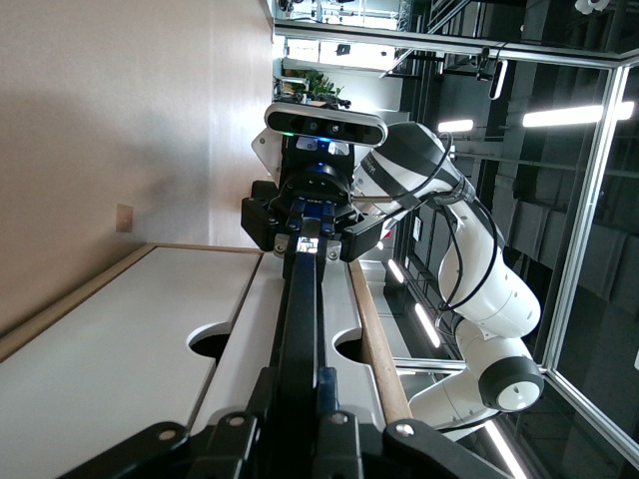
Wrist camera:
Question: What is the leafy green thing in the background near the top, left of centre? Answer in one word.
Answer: Plant

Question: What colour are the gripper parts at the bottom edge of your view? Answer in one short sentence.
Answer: The gripper parts at the bottom edge are black.

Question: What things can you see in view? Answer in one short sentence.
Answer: I can see a white and grey robot arm with a camera and black gripper, a wooden surface, white panels with rounded cutouts and wooden edging, a metal frame, ceiling lights and a plant.

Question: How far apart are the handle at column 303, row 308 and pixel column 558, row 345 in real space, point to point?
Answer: 1.617m

